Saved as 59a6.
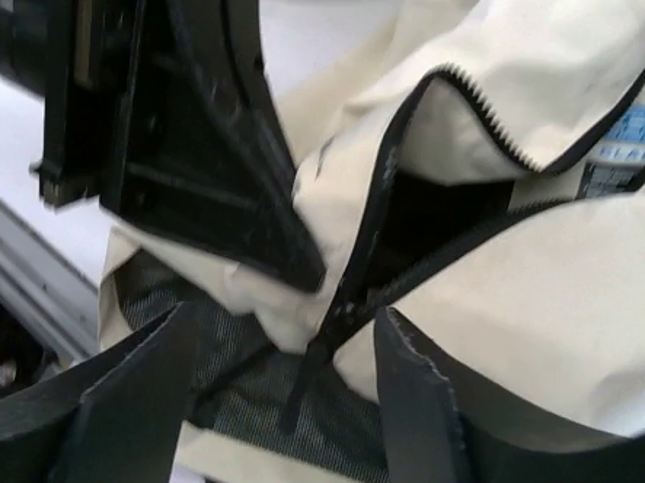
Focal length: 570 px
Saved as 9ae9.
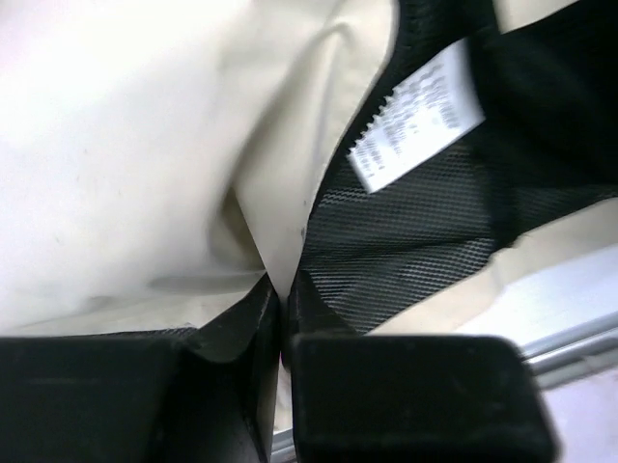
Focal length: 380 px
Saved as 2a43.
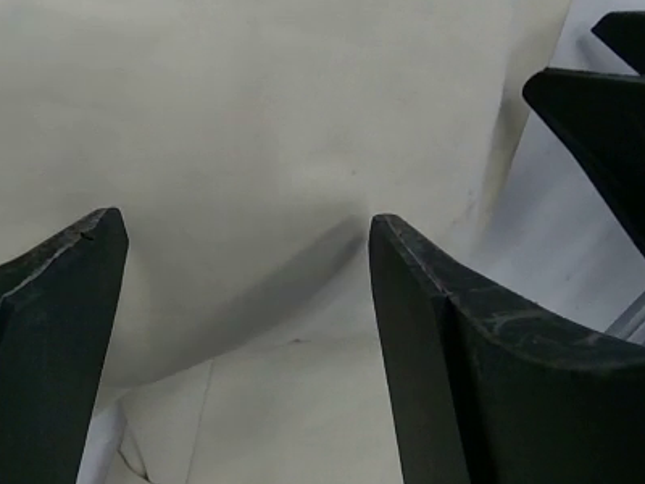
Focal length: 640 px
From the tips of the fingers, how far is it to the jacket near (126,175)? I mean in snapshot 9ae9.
around 78 millimetres

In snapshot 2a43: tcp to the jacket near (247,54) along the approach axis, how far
around 49 millimetres

